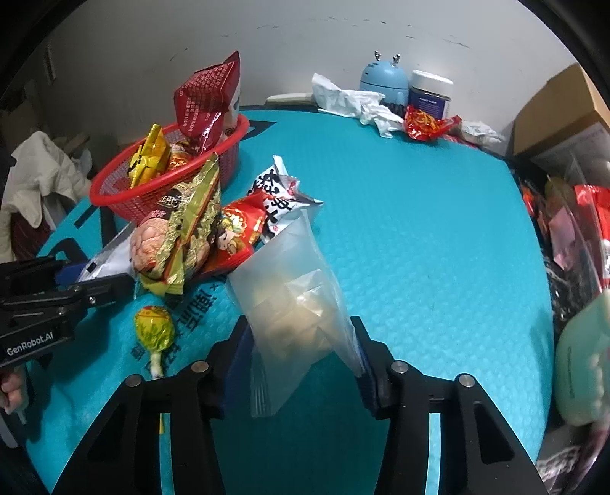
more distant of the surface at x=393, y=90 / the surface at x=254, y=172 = the surface at x=393, y=90
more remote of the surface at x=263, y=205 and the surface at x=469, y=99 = the surface at x=469, y=99
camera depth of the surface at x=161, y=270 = 10.0 cm
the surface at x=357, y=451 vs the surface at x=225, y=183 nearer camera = the surface at x=357, y=451
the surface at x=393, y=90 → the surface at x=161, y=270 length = 37.9 cm
